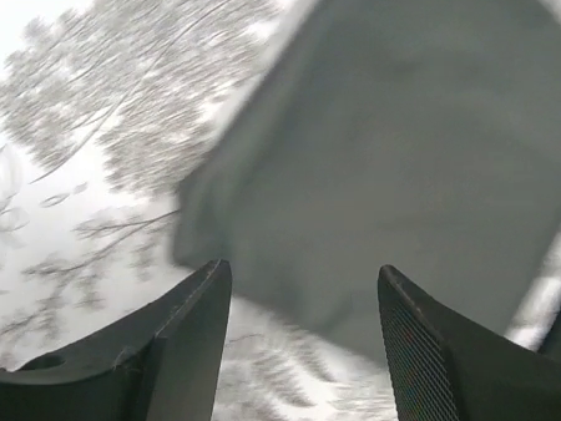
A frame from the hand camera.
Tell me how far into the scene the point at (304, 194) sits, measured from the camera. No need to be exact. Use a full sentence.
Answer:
The camera is separated from the point at (304, 194) by 25 centimeters.
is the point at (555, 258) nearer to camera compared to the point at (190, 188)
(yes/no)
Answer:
No
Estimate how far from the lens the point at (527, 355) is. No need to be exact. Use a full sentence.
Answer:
The camera sees the point at (527, 355) at a depth of 8 centimeters.
